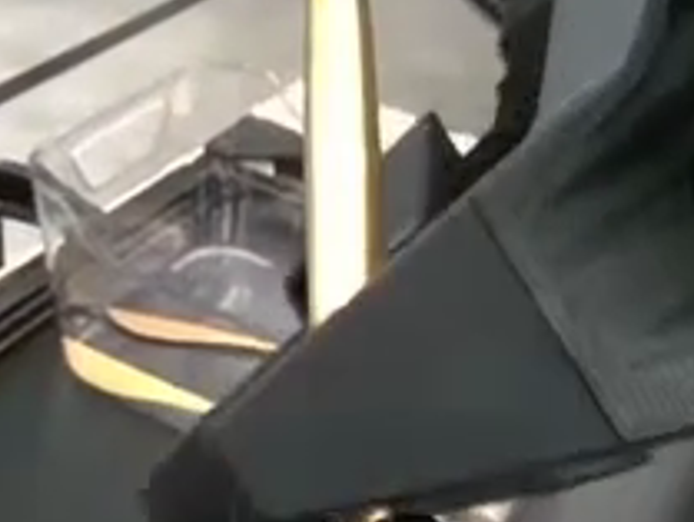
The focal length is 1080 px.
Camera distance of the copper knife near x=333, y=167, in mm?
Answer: Roughly 125 millimeters.
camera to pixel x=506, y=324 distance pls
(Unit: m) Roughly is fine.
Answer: Roughly 0.11 meters.
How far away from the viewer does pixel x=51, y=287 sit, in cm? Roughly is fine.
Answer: Roughly 55 centimeters.
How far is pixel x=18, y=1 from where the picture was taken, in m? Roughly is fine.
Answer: Roughly 3.10 meters.
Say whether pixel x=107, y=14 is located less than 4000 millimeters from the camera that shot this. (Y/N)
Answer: Y.
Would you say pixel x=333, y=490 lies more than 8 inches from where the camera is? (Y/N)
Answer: N.
